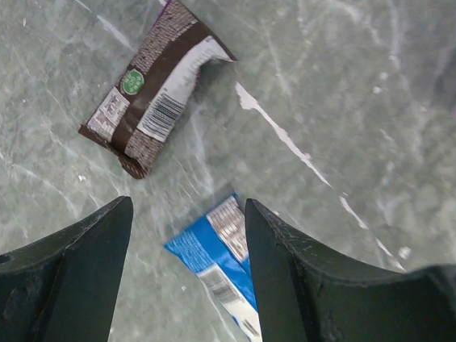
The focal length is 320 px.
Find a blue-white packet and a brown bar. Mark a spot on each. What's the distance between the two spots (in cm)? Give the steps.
Blue-white packet: at (227, 267), depth ≈ 22.0 cm
Brown bar: at (154, 85), depth ≈ 20.6 cm
Offset across the image ≈ 13.2 cm
Depth offset = 22.0 - 20.6 = 1.4 cm
Straight-line distance = √(offset across the image² + depth offset²) = √(13.2² + 1.4²) = 13.3 cm
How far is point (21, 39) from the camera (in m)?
0.23
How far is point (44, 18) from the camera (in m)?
0.23
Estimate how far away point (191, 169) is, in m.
0.24
